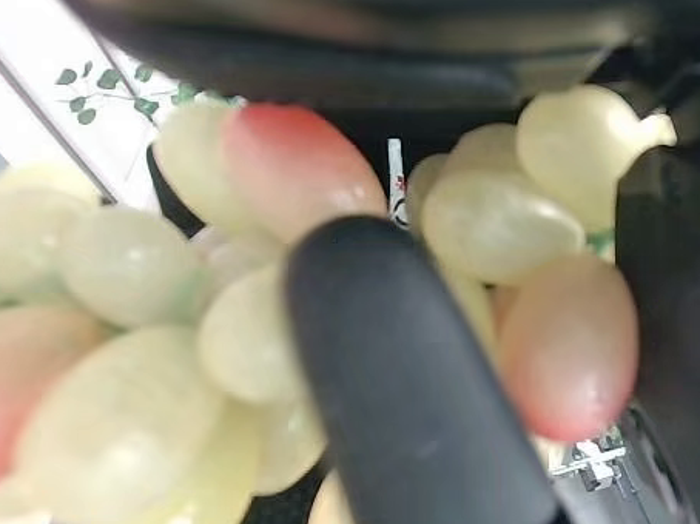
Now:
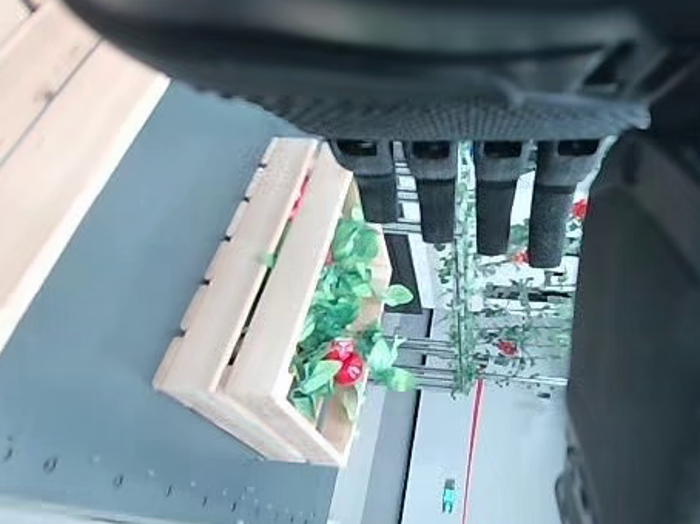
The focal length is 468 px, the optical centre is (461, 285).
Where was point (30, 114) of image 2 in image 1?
out of view
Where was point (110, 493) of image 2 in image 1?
out of view
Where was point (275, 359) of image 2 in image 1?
out of view
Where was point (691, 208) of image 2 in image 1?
on the gripper
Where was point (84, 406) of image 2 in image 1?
out of view
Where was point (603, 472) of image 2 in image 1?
on the gripper
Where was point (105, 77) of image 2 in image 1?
out of view
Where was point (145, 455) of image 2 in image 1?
out of view
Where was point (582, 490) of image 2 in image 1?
on the gripper
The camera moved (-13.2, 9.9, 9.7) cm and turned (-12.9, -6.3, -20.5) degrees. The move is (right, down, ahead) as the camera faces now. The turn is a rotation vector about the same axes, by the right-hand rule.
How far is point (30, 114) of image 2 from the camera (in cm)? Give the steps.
In image 1: out of view, so can't triangulate
Depth by eye ~ 26.9 cm
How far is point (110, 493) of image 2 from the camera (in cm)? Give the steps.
In image 1: out of view, so can't triangulate
Depth by eye ~ 43.6 cm
